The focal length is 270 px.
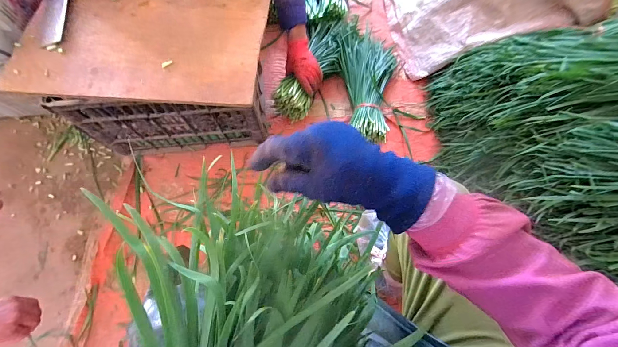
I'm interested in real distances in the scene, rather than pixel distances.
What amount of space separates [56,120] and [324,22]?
3.025 ft

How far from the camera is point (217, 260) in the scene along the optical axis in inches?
9.53

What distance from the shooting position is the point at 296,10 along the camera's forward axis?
0.75 m

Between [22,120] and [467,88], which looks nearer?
[467,88]

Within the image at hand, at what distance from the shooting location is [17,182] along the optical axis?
790 mm

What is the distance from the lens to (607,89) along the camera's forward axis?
0.55m

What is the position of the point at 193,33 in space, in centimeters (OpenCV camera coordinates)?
(-26.8, -32.7, 62.4)

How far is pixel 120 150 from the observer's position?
2.679 ft

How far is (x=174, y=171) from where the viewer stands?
0.81m

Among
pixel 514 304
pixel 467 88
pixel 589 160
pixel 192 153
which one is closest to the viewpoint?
pixel 514 304

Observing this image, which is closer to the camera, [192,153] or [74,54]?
[74,54]

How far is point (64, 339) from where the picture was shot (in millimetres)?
634

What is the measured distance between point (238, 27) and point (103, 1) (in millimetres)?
338

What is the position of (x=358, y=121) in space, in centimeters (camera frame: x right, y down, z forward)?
(14.4, -15.1, 77.6)

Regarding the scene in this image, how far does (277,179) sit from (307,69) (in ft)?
1.94

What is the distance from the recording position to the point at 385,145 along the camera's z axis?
0.84 metres

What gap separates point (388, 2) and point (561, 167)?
798 millimetres

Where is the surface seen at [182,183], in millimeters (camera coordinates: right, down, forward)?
(-376, 30, 797)

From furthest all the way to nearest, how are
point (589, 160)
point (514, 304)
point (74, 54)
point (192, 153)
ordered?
1. point (192, 153)
2. point (74, 54)
3. point (589, 160)
4. point (514, 304)

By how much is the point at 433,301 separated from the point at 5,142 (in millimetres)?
1235

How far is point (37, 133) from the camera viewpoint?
838 millimetres

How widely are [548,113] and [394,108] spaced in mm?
382

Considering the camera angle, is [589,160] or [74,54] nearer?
[589,160]
